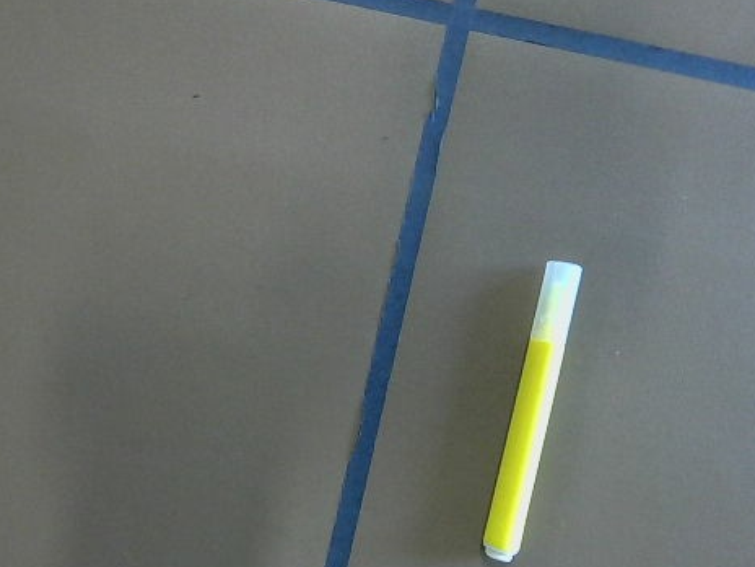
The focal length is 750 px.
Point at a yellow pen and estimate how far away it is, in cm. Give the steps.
Pixel: (503, 535)
Edge pixels: (498, 559), (564, 263)
Apparent span = √((564 - 498)² + (559 - 263)²) = 303 px
Physical span ≈ 13.2 cm
Depth = focal length × physical span / apparent span = 750 × 13.2 / 303 = 32.7 cm
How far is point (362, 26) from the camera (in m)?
0.341
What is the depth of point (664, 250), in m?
0.337
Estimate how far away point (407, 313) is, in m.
0.340
